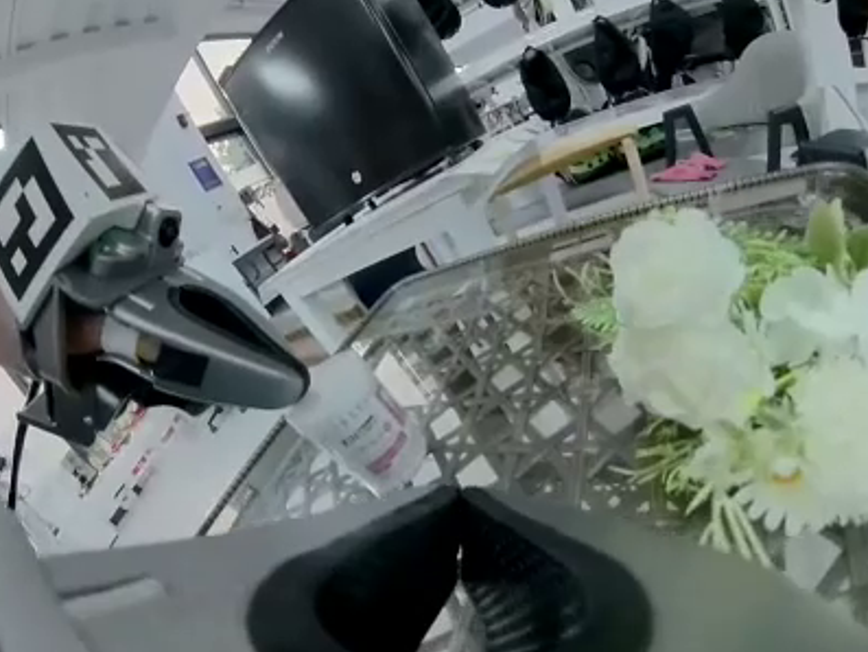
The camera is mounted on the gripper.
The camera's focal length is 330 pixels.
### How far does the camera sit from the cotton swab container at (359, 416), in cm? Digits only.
18.0

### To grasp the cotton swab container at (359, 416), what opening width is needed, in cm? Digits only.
5.4

